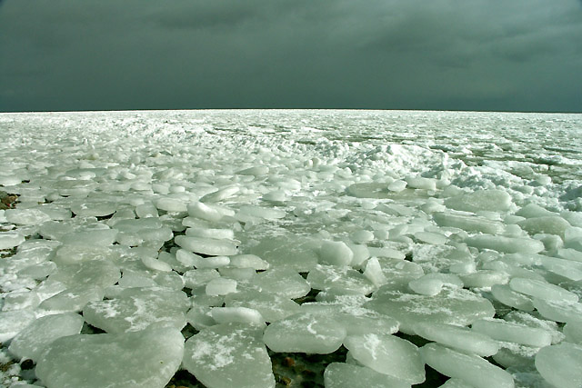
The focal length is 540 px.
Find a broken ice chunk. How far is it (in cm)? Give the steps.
Position in the image: (431, 307)
Endpoints: (364, 305), (494, 309)
Apparent size = sqrt((494 - 364)^2 + (309 - 305)^2) = 130 px
Physical size ≈ 80.0 cm
Distance = focal length * physical size / apparent size = 540 * 80.0 / 130 = 332.3 cm
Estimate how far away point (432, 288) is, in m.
3.466
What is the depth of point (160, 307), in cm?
326.4
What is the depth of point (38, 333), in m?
2.952
